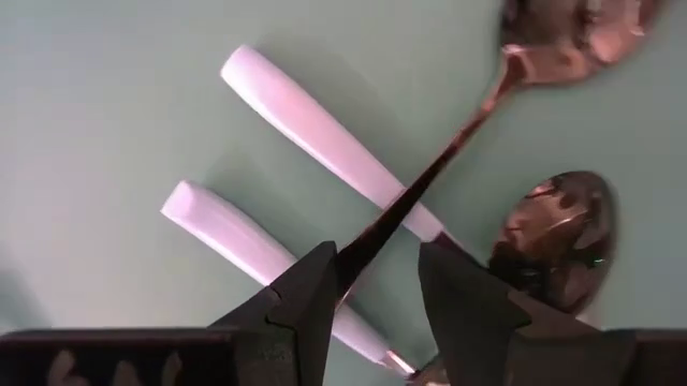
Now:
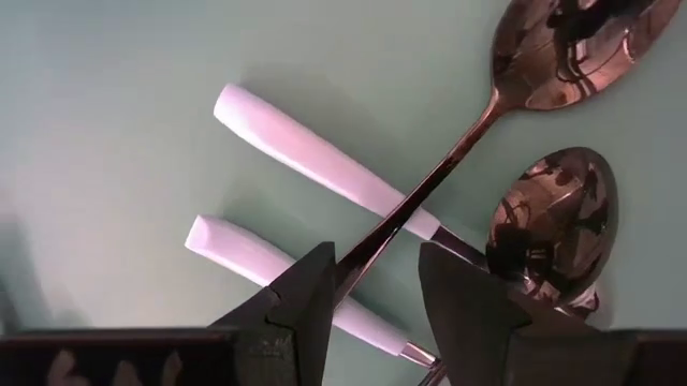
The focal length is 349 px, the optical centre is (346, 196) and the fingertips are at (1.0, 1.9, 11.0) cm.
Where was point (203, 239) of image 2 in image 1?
[183, 207]
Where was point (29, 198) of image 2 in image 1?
out of view
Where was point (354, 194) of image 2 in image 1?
[354, 179]
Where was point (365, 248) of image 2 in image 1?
[362, 244]
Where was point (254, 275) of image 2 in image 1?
[235, 256]
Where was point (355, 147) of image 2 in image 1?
[359, 127]
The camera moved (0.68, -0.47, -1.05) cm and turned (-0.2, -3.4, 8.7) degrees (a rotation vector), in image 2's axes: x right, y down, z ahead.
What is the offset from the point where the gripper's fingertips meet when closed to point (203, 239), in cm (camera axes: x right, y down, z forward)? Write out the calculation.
In image 1: (183, 207)
Lens distortion: small
With the camera's turn undone = (183, 207) rotated by (0.2, 3.4, -8.7) degrees = (211, 228)
Disparity in y = 228 - 239 = -11 px
Pixels from centre = 228 - 196 = 32 px
Depth = (focal length * move down - pixels from centre * move ahead) / disparity = (349 * (-0.47) - 32 * (-1.05)) / (-11) = (-164.03 - (-33.6)) / (-11) = -130.43 / (-11) = 11.9 cm
Right of the camera = (x - centre x) * depth / focal length = (203 - 346) * 11.9 / 349 = -4.9 cm
Down from the camera = (y - centre y) * depth / focal length = (239 - 196) * 11.9 / 349 = 1.5 cm
From the fingertips = (right, down, depth) - fingertips = (-4.9, 1.5, 11.9) - (1.0, 1.9, 11.0) = (-5.9, -0.4, 0.9) cm
Would closing now pinch that exact spot? no
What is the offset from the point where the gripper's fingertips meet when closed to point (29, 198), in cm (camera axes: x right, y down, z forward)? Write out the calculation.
In image 1: out of view, so can't triangulate
Estimated depth ≈ 14.3 cm
Right of the camera ≈ -13.2 cm
Down from the camera ≈ 0.1 cm
From the fingertips = (right, down, depth) - fingertips = (-13.2, 0.1, 14.3) - (1.0, 1.9, 11.0) = (-14.2, -1.8, 3.3) cm
Would closing now pinch that exact spot? no
